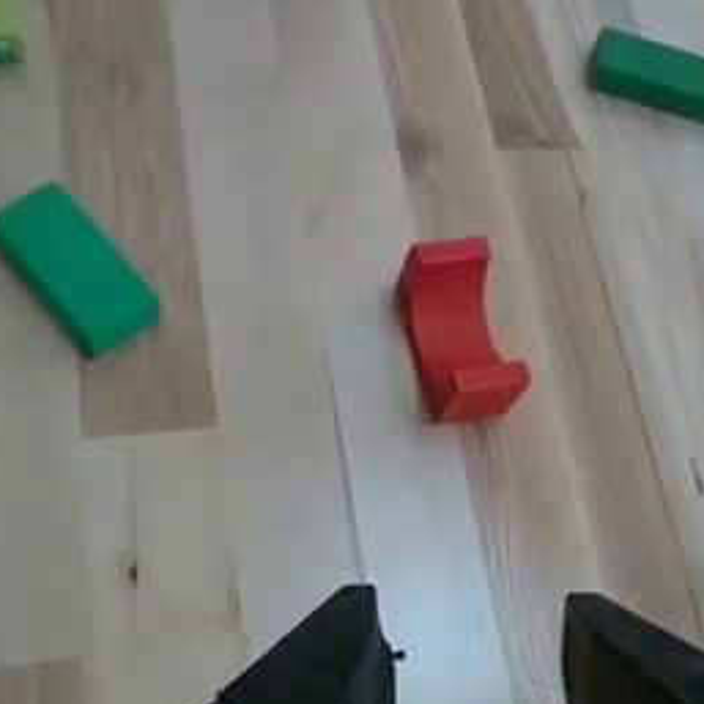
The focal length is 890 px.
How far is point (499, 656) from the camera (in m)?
0.309
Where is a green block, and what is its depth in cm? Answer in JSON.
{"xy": [69, 264], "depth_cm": 30.9}
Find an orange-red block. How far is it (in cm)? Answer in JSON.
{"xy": [472, 384], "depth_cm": 30.7}
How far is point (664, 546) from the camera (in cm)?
33.4
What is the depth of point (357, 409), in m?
0.328
